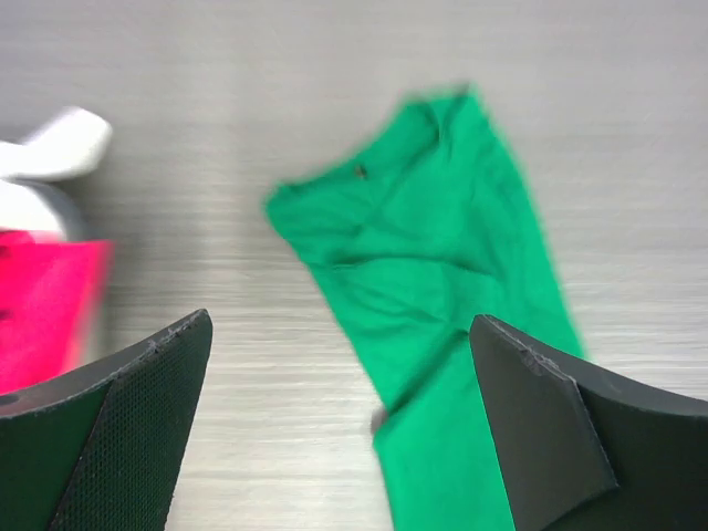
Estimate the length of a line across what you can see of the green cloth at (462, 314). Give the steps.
Physical span ≈ 18.8 cm
Edge pixels: (359, 356), (554, 277)
Span in pixels = √((554 - 359)² + (356 - 277)²) = 210 px
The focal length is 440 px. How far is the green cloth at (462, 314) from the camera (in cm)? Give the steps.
Distance from the camera = focal length · physical span / span in pixels = 440 · 18.8 / 210 = 39.4 cm
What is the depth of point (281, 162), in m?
0.391
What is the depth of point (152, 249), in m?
0.392
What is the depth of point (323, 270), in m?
0.387
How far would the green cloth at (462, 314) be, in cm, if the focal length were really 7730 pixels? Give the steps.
Distance from the camera = focal length · physical span / span in pixels = 7730 · 18.8 / 210 = 692.0 cm
